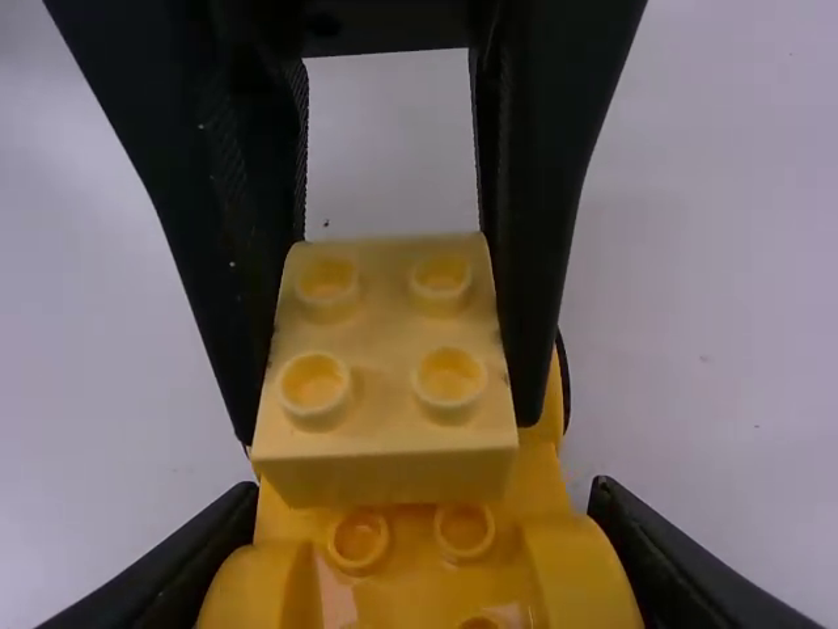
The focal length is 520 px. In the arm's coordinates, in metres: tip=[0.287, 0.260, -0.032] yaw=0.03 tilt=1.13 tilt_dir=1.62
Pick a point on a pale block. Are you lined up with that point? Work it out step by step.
Pale block: pixel (388, 354)
Going straight down, the gripper lands at: (424, 508)
Offset right in the image ≈ -0.004 m
Offset up in the image ≈ 0.012 m
Image right, in the arm's axes = (cos(yaw), sin(yaw)) = (cos(0.03), sin(0.03)) = (1.000, 0.030)
Image up, in the arm's axes = (-sin(yaw), cos(yaw)) = (-0.030, 1.000)
Move = offset right × image right + offset up × image up = -0.004 × (1.000, 0.030) + 0.012 × (-0.030, 1.000) = (-0.004, 0.012) m
Target = tip + move = (0.287, 0.260) + (-0.004, 0.012) = (0.283, 0.272) m
Distance to move = √((-0.004)² + 0.012²) = 0.013 m
Lined up (within 0.02 m)? 0.013 < 0.02, so yes
